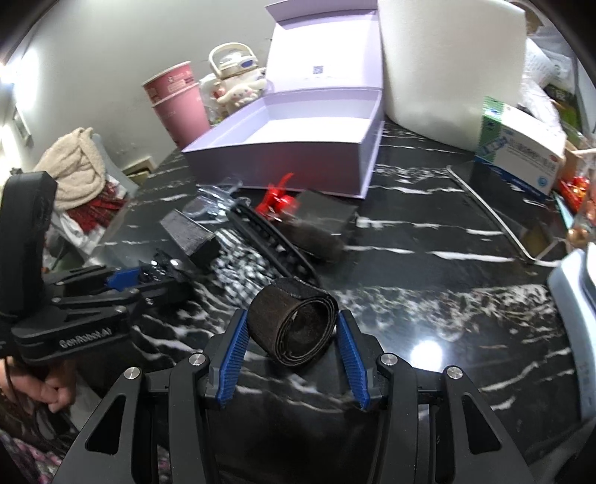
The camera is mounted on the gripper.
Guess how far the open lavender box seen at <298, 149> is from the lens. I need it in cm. Looks like 19.1 centimeters.
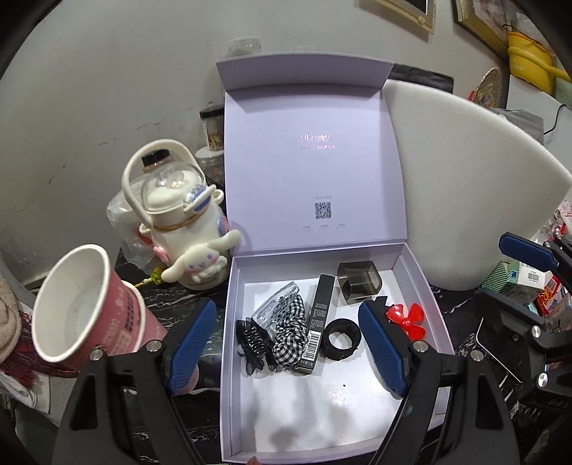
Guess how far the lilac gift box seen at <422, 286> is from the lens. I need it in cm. Looks like 21.8 centimeters.
